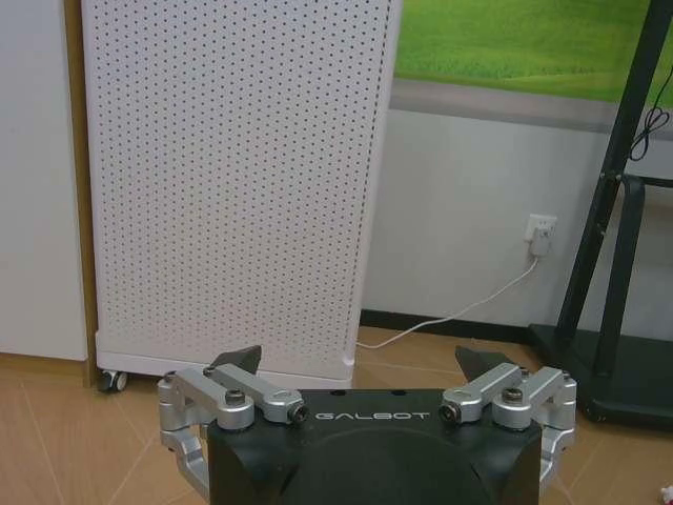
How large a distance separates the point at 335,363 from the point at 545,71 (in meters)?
0.993

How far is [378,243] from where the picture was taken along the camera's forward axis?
1301 mm

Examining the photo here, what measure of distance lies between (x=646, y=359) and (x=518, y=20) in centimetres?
102.3

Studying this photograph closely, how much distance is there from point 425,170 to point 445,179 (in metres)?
0.066

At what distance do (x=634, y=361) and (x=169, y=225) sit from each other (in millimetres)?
1269

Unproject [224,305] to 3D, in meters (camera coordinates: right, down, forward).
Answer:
(-0.232, 0.097, 0.847)

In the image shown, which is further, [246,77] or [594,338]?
[594,338]

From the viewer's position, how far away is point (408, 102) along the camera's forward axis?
1194mm

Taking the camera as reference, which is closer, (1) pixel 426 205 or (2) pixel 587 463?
(2) pixel 587 463

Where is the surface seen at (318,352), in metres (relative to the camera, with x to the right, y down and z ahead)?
(-0.042, 0.199, 0.871)

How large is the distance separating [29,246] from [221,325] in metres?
0.407

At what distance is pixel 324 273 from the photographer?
2.695ft

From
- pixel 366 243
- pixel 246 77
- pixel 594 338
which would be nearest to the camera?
pixel 246 77

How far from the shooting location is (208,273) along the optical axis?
0.830m

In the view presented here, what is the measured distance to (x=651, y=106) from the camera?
1.171m

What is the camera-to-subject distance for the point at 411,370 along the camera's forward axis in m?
1.151

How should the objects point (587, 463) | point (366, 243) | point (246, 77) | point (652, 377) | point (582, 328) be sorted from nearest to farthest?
point (246, 77) < point (366, 243) < point (587, 463) < point (652, 377) < point (582, 328)

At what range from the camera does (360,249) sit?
0.811 m

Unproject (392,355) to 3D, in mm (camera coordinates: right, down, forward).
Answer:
(161, 285, 1223)

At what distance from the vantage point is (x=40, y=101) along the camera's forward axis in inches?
29.13

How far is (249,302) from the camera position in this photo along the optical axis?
33.22 inches

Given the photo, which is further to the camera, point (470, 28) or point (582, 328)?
point (582, 328)

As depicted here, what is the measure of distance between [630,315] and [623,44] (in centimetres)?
82.6
